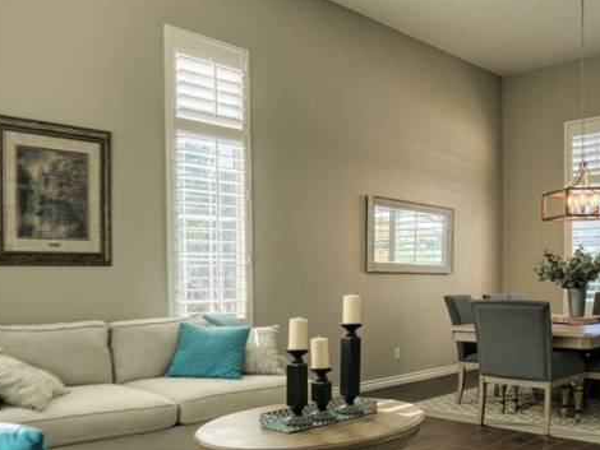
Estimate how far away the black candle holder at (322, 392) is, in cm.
267.2
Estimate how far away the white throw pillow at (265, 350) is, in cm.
417.2
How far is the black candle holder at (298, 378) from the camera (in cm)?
258.4
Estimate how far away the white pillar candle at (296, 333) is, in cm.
250.2
